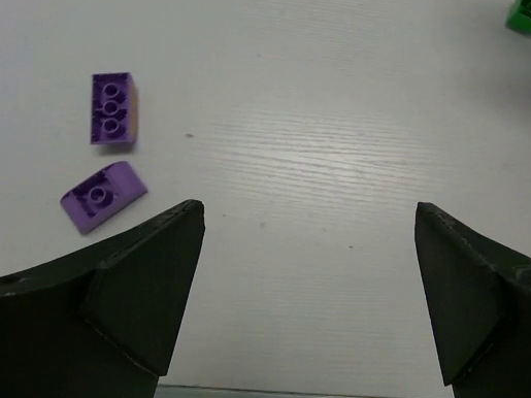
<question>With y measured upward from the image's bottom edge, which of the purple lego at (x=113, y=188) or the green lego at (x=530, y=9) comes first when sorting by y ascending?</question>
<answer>The purple lego</answer>
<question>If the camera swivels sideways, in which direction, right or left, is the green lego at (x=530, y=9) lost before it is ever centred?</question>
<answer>Left</answer>
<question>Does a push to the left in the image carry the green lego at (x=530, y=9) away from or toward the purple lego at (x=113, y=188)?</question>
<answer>Toward</answer>
